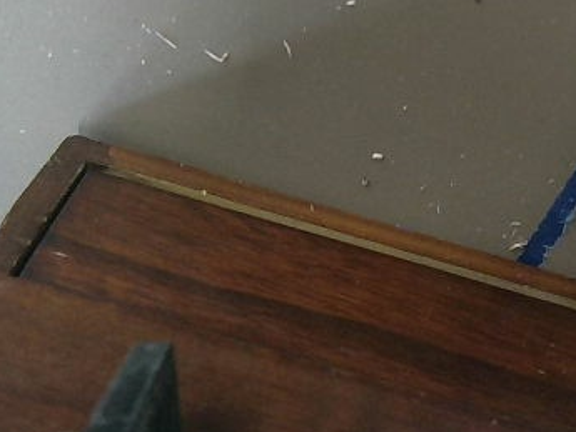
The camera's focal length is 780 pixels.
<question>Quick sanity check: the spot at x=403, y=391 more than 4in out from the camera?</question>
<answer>yep</answer>
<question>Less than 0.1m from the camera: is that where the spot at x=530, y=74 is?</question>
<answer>nope</answer>
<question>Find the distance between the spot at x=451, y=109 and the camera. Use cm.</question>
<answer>26.0</answer>
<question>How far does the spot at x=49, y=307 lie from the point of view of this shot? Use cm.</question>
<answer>21.8</answer>
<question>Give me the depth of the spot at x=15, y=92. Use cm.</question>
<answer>29.6</answer>
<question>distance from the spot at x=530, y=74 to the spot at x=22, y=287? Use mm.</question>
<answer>165</answer>
